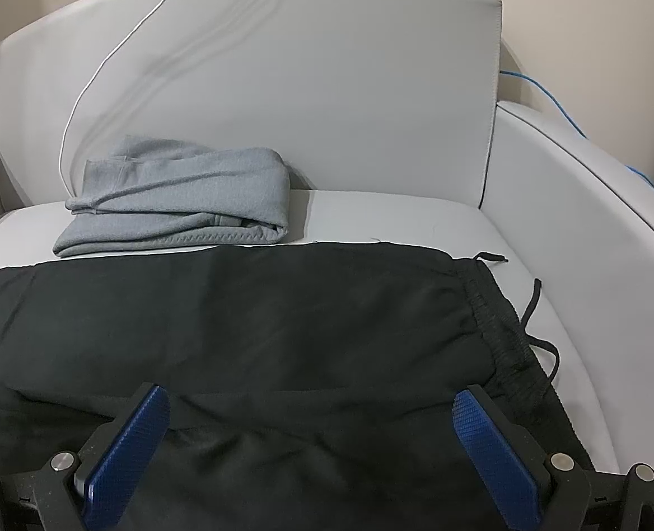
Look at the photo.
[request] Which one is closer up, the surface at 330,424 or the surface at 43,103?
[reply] the surface at 330,424
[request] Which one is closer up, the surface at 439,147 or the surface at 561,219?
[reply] the surface at 561,219
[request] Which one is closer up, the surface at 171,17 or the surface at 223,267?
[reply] the surface at 223,267
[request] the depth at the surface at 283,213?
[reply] 48.7 centimeters
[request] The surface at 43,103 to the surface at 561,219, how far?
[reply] 96.9 centimeters
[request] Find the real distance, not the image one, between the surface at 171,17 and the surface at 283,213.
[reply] 45.0 centimeters
